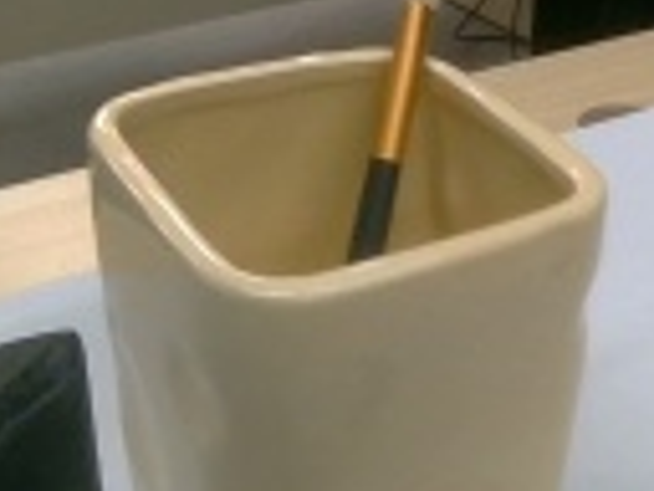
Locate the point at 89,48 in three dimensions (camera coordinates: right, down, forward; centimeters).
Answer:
(-33.5, -28.3, 169.7)

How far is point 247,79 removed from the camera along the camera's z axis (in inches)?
9.53

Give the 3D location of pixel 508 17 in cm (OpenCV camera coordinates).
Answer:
(34.7, -42.9, 209.3)

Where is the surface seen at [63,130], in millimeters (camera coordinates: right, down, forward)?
(-370, -163, 1688)

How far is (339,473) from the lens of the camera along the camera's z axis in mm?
197

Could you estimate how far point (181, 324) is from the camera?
19.5 cm

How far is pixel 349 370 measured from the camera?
0.185 meters

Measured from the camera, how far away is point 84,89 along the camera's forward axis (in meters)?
1.704

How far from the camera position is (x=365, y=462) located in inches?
7.80

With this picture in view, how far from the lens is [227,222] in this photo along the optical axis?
256 millimetres

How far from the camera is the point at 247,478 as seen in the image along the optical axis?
200mm

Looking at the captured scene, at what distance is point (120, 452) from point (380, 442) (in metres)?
0.125

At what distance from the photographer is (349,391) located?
187 millimetres

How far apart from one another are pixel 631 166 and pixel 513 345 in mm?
255

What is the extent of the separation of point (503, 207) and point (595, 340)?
12.5 centimetres

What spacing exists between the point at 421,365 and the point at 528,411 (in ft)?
0.116

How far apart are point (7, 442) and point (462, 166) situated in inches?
7.21
